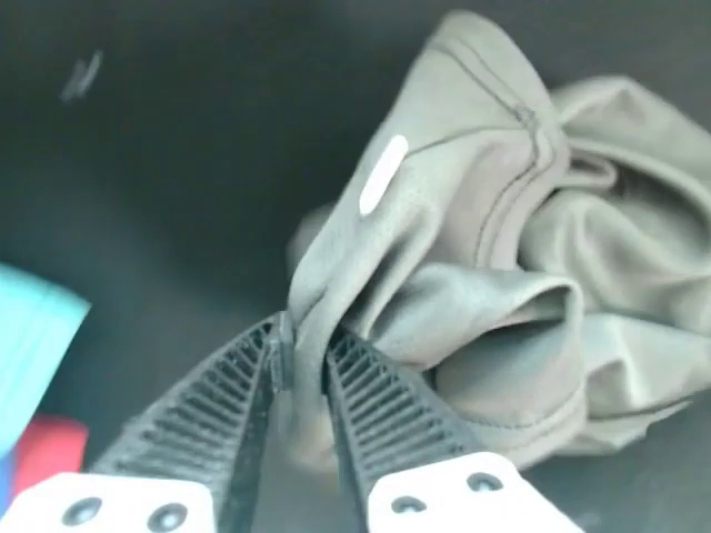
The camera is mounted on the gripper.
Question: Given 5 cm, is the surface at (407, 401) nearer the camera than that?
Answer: nope

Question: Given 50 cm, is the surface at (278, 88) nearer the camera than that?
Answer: yep

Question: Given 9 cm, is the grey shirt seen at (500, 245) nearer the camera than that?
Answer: nope

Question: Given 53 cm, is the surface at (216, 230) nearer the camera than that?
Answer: yep

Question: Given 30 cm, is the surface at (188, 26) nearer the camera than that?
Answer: yep

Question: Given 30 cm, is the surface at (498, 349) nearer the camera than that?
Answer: yep

